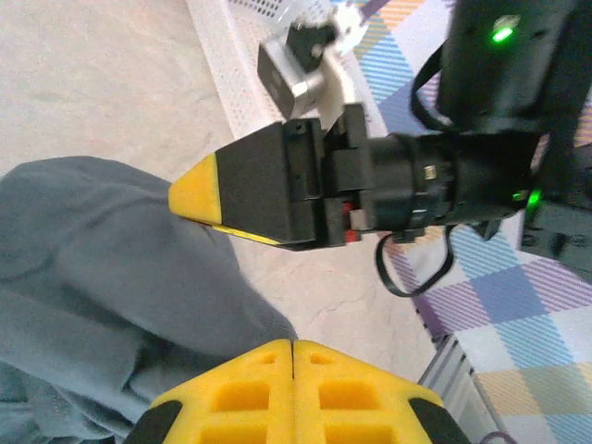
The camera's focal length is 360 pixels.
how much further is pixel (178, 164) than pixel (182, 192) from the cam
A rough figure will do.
Approximately 0.26 m

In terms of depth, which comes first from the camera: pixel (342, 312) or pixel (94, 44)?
Pixel (94, 44)

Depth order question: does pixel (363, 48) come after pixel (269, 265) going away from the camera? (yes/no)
Yes

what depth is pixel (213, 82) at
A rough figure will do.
Approximately 0.52 m

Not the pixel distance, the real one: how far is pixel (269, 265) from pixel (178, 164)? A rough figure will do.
Approximately 0.17 m

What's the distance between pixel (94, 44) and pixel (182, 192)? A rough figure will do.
Approximately 0.36 m

